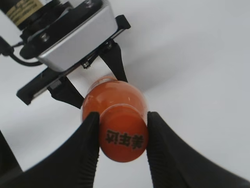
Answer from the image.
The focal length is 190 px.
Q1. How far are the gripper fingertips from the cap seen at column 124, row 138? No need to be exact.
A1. 2 cm

